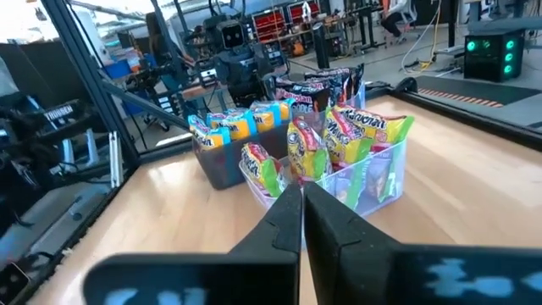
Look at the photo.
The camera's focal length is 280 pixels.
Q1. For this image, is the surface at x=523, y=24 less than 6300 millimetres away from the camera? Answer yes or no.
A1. Yes.

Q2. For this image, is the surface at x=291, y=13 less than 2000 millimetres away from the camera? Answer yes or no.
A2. No.

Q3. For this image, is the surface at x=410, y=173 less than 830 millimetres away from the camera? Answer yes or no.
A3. Yes.

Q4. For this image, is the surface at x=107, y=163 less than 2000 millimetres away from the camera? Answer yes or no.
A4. Yes.

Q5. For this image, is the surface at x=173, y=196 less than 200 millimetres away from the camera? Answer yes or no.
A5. No.

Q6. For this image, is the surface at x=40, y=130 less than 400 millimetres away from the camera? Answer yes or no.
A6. No.

